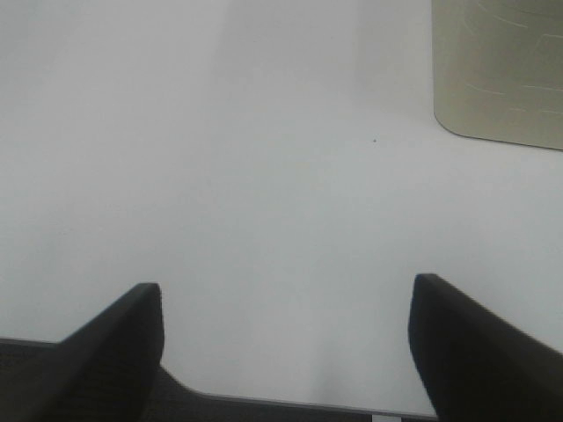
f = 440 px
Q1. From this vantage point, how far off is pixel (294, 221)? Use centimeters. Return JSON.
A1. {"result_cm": 39}

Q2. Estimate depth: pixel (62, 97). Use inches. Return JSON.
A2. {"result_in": 18}

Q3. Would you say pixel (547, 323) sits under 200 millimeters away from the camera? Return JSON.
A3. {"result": false}

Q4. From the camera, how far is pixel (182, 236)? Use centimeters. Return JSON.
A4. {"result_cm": 38}

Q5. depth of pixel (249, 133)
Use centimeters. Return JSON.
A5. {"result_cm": 44}

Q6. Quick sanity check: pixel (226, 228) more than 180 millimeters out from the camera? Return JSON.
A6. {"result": true}

